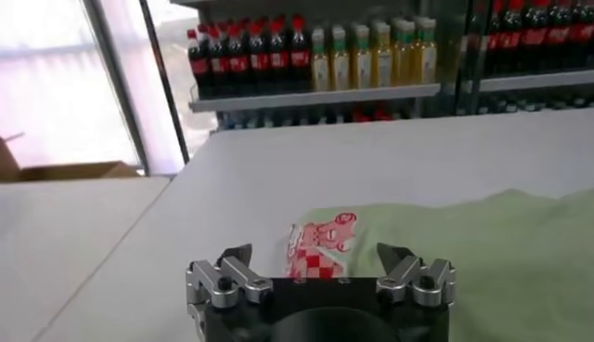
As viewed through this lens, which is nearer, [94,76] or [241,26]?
[241,26]

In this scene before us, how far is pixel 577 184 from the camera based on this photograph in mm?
358

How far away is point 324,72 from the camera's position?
1065 mm

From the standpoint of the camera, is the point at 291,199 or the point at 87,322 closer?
the point at 87,322

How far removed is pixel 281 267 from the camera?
0.29m

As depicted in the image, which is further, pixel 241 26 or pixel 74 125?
pixel 74 125

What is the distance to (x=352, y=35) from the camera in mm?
1075

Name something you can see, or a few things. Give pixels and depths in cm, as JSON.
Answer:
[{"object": "green shirt", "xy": [483, 260], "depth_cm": 26.6}]

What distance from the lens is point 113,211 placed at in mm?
391

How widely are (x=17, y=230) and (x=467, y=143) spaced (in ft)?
2.06

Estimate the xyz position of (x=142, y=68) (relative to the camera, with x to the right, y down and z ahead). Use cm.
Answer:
(-88.7, -61.4, 174.6)

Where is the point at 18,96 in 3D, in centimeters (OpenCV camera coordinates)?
(-169.1, -48.1, 184.1)

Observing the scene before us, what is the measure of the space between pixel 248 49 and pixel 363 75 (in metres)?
0.41

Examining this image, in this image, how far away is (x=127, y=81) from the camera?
178.3 centimetres

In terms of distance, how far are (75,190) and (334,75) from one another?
857mm

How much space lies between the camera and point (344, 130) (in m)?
0.56

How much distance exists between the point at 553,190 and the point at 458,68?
71.7cm

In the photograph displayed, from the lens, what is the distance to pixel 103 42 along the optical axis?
65.69 inches
